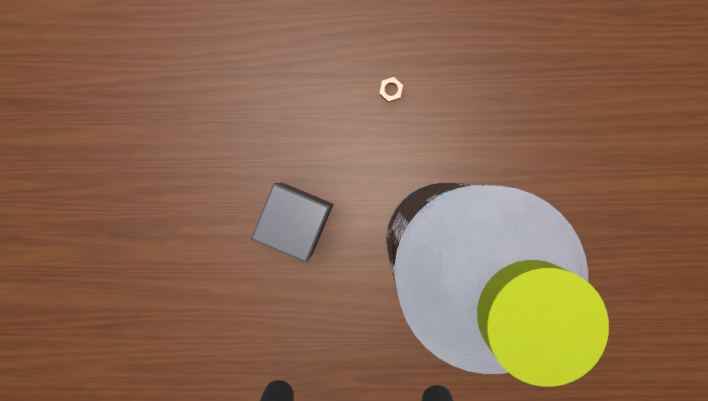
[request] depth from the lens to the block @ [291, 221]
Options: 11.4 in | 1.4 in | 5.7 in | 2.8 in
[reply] 11.4 in
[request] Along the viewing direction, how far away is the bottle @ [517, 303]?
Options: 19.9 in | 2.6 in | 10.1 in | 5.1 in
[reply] 5.1 in
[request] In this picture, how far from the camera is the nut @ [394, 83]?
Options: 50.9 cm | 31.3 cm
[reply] 31.3 cm
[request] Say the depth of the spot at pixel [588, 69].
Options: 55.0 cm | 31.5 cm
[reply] 31.5 cm
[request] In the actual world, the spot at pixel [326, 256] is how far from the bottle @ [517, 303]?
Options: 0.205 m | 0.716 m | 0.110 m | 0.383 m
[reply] 0.205 m
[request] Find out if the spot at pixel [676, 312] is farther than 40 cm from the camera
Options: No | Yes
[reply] No
